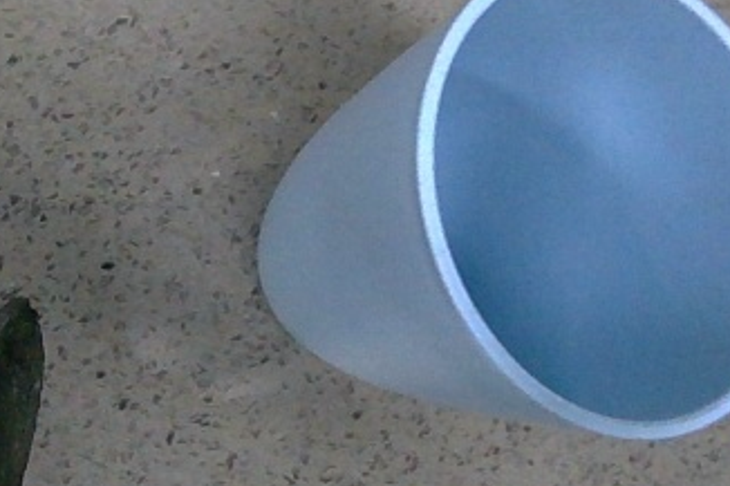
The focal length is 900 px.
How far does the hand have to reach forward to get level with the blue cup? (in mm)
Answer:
approximately 93 mm
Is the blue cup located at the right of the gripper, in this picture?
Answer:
yes
